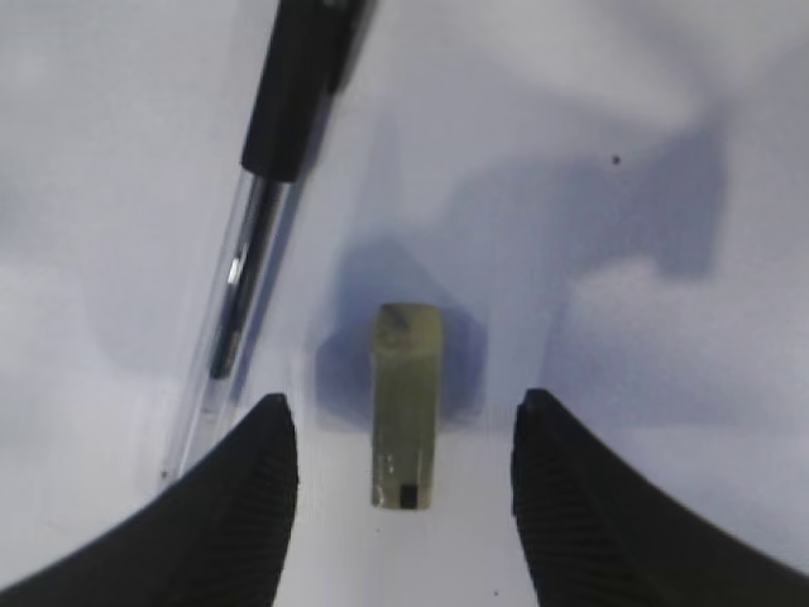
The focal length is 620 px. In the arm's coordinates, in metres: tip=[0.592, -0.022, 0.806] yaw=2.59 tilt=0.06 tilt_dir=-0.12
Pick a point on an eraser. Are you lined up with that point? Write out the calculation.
Eraser: pixel (405, 402)
Spot straight below the gripper: (400, 409)
Offset right in the picture ~ 0.000 m
Offset up in the picture ~ 0.009 m
Picture right, in the arm's axes = (cos(yaw), sin(yaw)) = (cos(2.59), sin(2.59)) = (-0.852, 0.524)
Picture up, in the arm's axes = (-sin(yaw), cos(yaw)) = (-0.524, -0.852)
Move = offset right * picture right + offset up * picture up = 0.000 * (-0.852, 0.524) + 0.009 * (-0.524, -0.852) = (-0.005, -0.008) m
Target = tip + move = (0.592, -0.022) + (-0.005, -0.008) = (0.587, -0.030) m
Length of the move = sqrt((-0.005)**2 + (-0.008)**2) = 0.009 m
Lined up (within 0.02 m)? 0.009 < 0.02, so yes
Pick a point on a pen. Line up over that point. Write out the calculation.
Pen: pixel (259, 228)
Spot straight below the gripper: (400, 409)
Offset right in the picture ~ -0.028 m
Offset up in the picture ~ 0.033 m
Picture right, in the arm's axes = (cos(yaw), sin(yaw)) = (cos(2.59), sin(2.59)) = (-0.852, 0.524)
Picture up, in the arm's axes = (-sin(yaw), cos(yaw)) = (-0.524, -0.852)
Move = offset right * picture right + offset up * picture up = -0.028 * (-0.852, 0.524) + 0.033 * (-0.524, -0.852) = (0.007, -0.043) m
Target = tip + move = (0.592, -0.022) + (0.007, -0.043) = (0.599, -0.065) m
Length of the move = sqrt(0.007**2 + (-0.043)**2) = 0.044 m
Lined up to begin with (within 0.02 m)? 0.044 >= 0.02, so no
